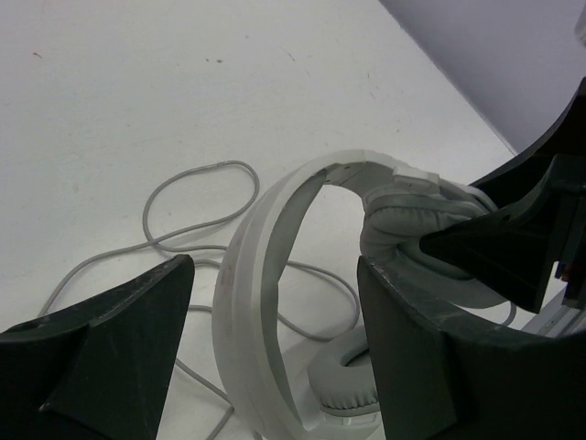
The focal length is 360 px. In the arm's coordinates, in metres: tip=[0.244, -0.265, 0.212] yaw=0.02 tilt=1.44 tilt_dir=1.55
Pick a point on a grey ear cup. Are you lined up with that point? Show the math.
Grey ear cup: at (344, 390)
Spot straight below the gripper: (257, 285)
Gap right in the image ≈ 0.075 m
Gap up in the image ≈ -0.036 m
Image right, in the arm's axes = (cos(yaw), sin(yaw)) = (cos(0.02), sin(0.02)) = (1.000, 0.020)
Image up, in the arm's axes = (-sin(yaw), cos(yaw)) = (-0.020, 1.000)
Move = gap right * image right + gap up * image up = 0.075 * (1.000, 0.020) + (-0.036) * (-0.020, 1.000) = (0.076, -0.034) m
Target = tip + move = (0.244, -0.265) + (0.076, -0.034) = (0.320, -0.299) m
Length of the move = sqrt(0.076^2 + (-0.034)^2) = 0.083 m
Lined up (within 0.02 m)? 0.083 >= 0.02, so no
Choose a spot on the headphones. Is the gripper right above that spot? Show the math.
Headphones: at (409, 203)
Spot straight below the gripper: (257, 285)
Gap right in the image ≈ 0.095 m
Gap up in the image ≈ 0.065 m
Image right, in the arm's axes = (cos(yaw), sin(yaw)) = (cos(0.02), sin(0.02)) = (1.000, 0.020)
Image up, in the arm's axes = (-sin(yaw), cos(yaw)) = (-0.020, 1.000)
Move = gap right * image right + gap up * image up = 0.095 * (1.000, 0.020) + 0.065 * (-0.020, 1.000) = (0.094, 0.067) m
Target = tip + move = (0.244, -0.265) + (0.094, 0.067) = (0.338, -0.198) m
Length of the move = sqrt(0.094^2 + 0.067^2) = 0.115 m
Lined up (within 0.02 m)? 0.115 >= 0.02, so no
